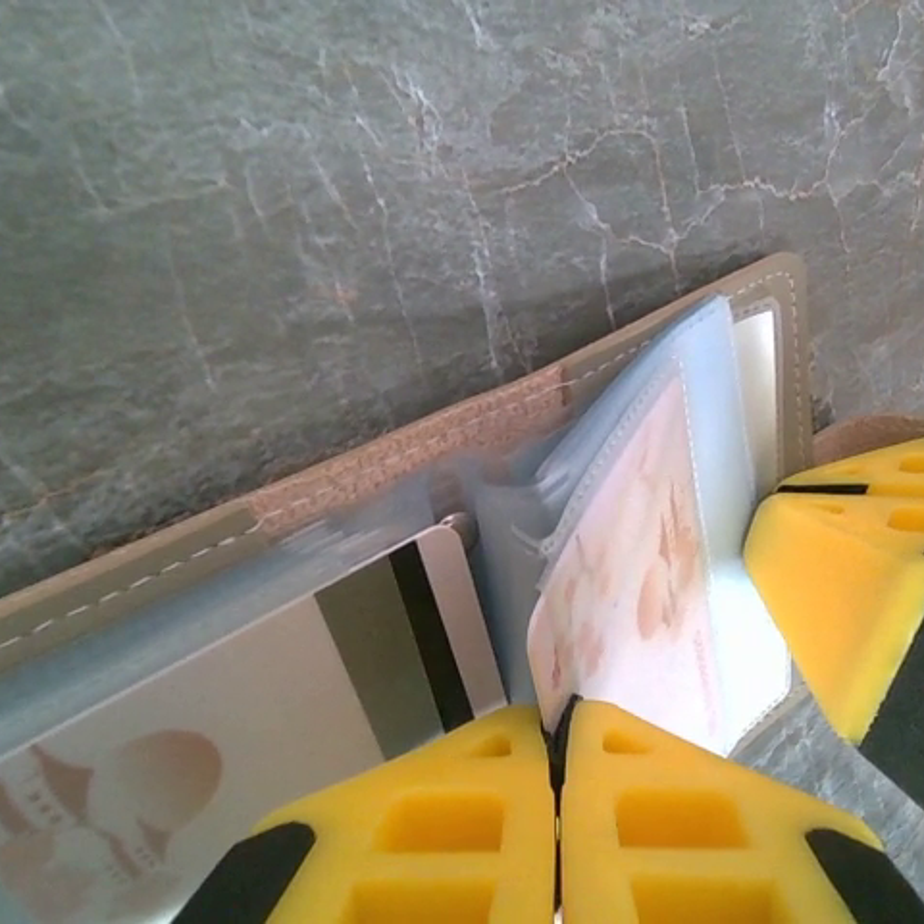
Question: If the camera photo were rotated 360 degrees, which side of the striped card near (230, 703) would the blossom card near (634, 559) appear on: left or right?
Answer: Right

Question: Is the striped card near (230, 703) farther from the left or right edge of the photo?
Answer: Right

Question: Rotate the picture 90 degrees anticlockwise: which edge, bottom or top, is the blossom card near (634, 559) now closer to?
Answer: Top

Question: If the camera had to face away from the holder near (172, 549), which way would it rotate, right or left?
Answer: Right

